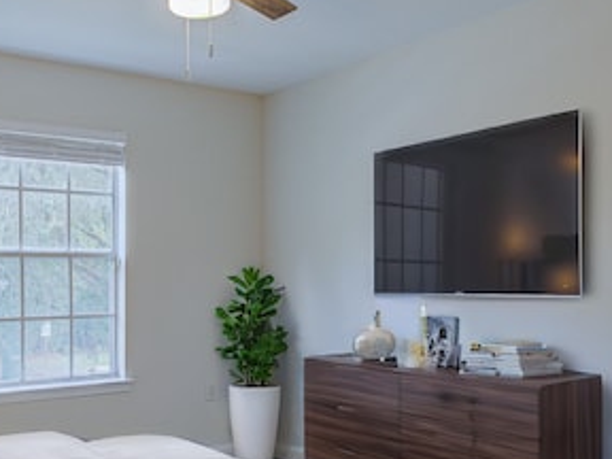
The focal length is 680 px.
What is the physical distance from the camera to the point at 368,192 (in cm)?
421

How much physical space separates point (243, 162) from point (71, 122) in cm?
130

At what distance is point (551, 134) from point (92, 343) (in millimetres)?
2815

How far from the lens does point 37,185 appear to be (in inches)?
155

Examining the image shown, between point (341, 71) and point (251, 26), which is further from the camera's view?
point (341, 71)

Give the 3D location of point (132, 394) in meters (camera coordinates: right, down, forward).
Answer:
(-1.11, 1.05, 4.16)

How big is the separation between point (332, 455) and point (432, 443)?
0.71 metres

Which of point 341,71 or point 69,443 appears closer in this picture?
point 69,443

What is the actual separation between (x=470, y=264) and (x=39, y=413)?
254 cm

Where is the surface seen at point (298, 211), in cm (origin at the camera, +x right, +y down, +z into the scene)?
(-7, -12, 468)

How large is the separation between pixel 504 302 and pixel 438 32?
1.47m

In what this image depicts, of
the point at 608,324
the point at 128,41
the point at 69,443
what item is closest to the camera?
the point at 69,443

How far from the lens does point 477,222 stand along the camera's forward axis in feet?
11.6

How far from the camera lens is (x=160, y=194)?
4.41 meters

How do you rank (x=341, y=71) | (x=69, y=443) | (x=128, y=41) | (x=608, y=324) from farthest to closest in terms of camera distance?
(x=341, y=71), (x=128, y=41), (x=608, y=324), (x=69, y=443)

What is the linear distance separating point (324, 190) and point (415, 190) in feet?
2.66

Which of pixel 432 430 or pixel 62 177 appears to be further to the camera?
pixel 62 177

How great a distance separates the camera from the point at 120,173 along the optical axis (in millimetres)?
4264

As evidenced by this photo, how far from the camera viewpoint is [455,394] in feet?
10.2

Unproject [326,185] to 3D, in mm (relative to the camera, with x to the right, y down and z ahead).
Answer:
(111, -278, 4483)

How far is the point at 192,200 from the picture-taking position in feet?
15.0

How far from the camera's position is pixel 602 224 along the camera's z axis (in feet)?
10.4

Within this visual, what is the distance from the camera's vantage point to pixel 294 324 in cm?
463
